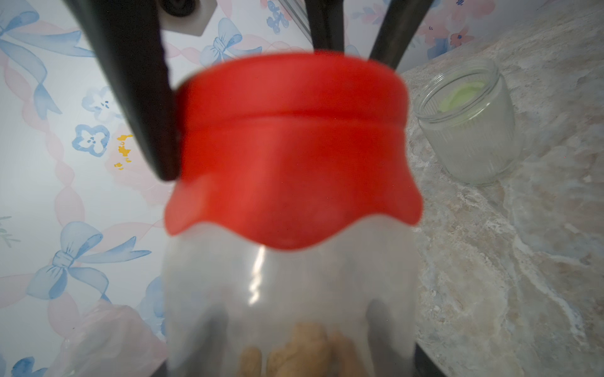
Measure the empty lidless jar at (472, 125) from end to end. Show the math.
True size: about 13.5 cm
Edge pixels: (447, 70), (496, 178)
Size in pixels = sqrt((496 - 447)^2 + (178 - 70)^2) = 119 px
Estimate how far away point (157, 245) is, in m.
0.488
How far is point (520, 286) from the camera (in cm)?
20.6
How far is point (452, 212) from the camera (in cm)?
28.8
